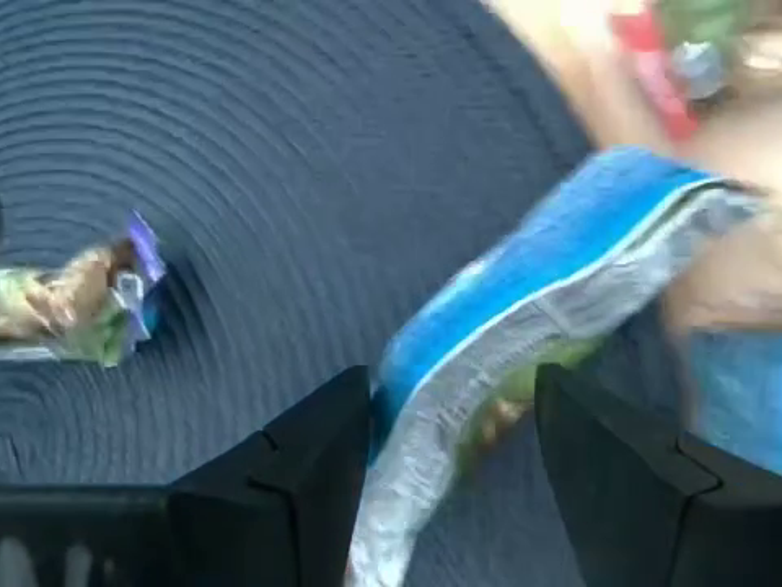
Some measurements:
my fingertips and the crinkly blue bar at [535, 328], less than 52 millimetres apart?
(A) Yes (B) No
(A)
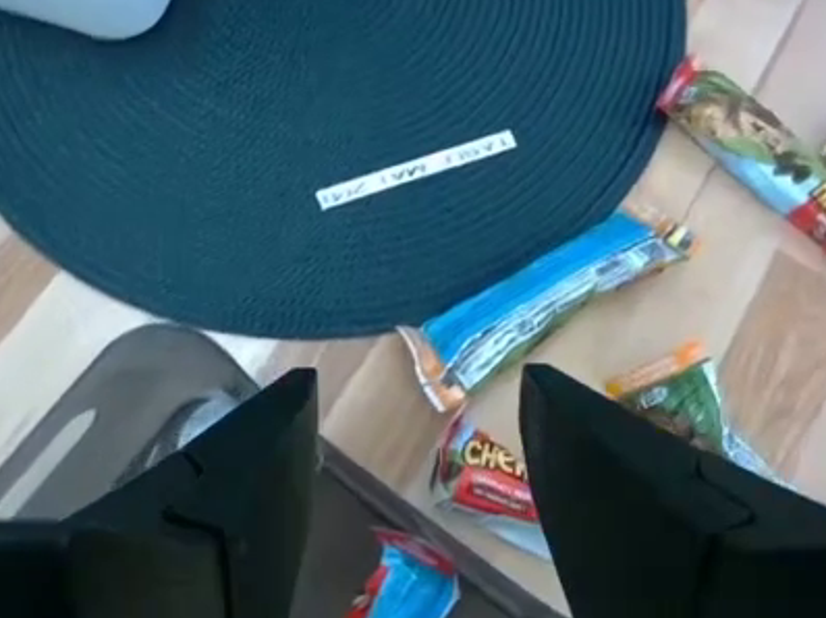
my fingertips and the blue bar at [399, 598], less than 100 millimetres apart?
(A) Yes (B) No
(B)
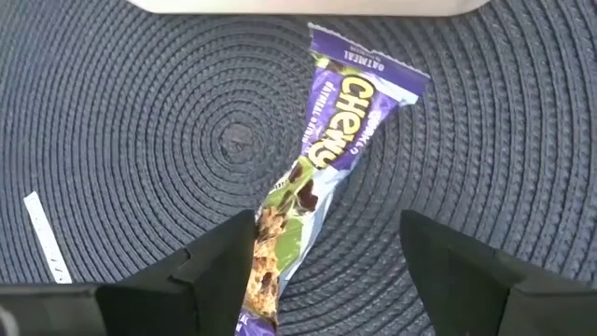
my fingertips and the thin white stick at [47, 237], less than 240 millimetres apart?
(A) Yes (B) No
(A)
